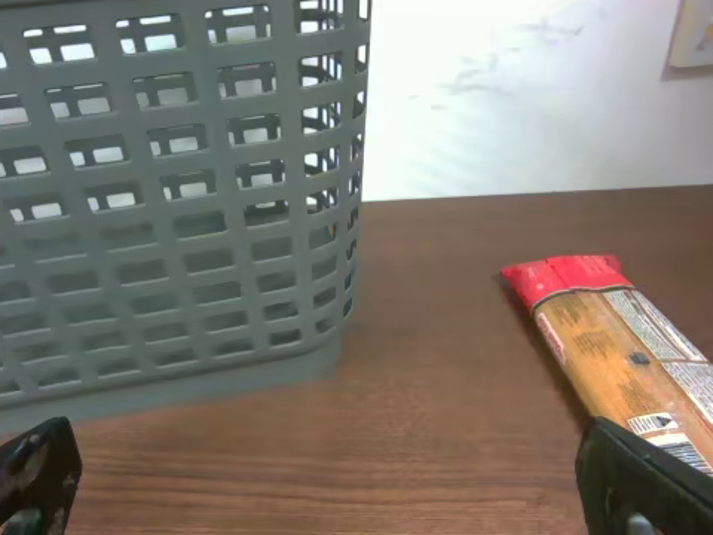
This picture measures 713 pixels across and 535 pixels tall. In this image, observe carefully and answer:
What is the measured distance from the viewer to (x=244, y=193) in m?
0.24

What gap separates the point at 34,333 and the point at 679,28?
25.44 inches

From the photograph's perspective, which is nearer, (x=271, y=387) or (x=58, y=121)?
(x=58, y=121)

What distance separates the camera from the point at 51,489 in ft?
0.26

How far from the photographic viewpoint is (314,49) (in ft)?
0.66

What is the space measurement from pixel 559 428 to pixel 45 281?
1.024 ft

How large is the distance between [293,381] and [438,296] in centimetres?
15.9

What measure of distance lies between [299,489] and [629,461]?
0.772 ft

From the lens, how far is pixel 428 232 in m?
0.54

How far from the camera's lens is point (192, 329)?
0.29 m

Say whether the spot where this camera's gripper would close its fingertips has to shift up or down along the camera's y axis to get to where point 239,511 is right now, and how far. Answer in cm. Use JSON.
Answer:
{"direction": "down", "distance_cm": 10.2}

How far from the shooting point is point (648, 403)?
11.05 inches

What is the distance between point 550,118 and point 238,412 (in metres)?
0.48

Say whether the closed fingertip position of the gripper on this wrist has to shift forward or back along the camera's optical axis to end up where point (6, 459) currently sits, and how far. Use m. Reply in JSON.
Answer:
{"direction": "back", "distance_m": 0.025}

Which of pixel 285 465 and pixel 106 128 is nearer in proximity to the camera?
pixel 106 128

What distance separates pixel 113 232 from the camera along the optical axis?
24.8 centimetres

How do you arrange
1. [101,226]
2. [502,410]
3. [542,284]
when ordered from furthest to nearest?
[542,284] > [502,410] > [101,226]

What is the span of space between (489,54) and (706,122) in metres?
0.27

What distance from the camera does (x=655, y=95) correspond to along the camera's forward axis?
21.99 inches

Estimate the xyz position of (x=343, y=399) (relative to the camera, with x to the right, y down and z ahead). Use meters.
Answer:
(-0.009, 0.091, 0.334)

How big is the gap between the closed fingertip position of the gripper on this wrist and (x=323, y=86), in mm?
168

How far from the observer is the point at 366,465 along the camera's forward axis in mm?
287

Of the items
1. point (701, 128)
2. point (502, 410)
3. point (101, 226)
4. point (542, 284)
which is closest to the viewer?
point (101, 226)

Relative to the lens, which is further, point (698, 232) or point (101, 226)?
point (698, 232)

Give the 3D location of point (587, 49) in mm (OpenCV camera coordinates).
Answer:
(250, -236, 531)

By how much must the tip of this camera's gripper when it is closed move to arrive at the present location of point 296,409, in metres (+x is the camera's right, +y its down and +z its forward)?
(-0.036, 0.062, 0.233)

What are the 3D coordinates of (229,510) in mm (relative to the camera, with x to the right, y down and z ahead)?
(-71, 136, 266)
